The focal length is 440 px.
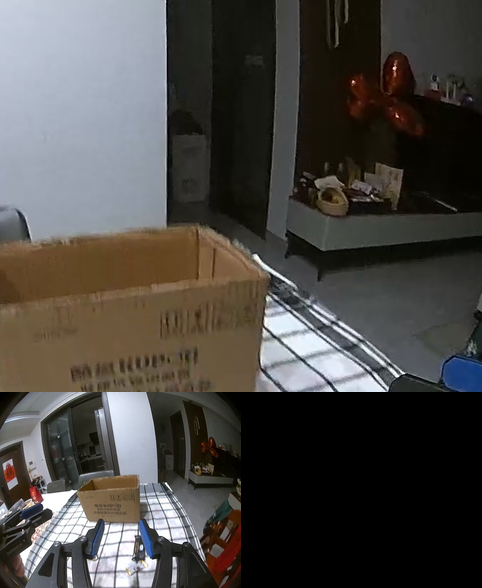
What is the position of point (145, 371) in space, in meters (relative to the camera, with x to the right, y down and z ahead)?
(-0.072, 0.135, 0.314)

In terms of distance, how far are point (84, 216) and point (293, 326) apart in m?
1.013

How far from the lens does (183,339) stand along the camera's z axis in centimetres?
32.2

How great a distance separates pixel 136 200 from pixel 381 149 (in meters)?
1.934

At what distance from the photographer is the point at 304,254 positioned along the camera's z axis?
2713mm

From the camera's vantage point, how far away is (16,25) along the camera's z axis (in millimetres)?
1141

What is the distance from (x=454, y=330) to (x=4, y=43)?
235.4 cm

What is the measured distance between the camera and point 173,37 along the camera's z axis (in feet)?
11.680

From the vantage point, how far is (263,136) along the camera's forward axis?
3023 millimetres

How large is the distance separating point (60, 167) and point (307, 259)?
5.878ft

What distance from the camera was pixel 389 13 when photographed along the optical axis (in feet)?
9.119

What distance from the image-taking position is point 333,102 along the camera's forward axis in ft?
8.735

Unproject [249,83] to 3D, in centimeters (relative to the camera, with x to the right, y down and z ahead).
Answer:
(8.7, -81.7, 312.5)

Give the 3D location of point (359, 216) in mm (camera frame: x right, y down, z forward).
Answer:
(689, 89, 2484)

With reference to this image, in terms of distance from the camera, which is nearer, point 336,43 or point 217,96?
point 336,43

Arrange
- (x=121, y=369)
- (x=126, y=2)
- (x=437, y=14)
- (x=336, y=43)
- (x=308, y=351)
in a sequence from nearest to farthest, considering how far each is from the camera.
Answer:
1. (x=121, y=369)
2. (x=308, y=351)
3. (x=126, y=2)
4. (x=336, y=43)
5. (x=437, y=14)

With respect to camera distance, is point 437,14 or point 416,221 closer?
point 416,221

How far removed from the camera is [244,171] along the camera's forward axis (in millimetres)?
3287

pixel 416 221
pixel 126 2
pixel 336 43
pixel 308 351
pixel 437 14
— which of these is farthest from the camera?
pixel 437 14

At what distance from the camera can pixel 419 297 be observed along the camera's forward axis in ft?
7.911

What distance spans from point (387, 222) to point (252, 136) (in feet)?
3.685

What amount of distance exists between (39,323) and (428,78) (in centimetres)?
336.3

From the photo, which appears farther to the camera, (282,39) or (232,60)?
(232,60)
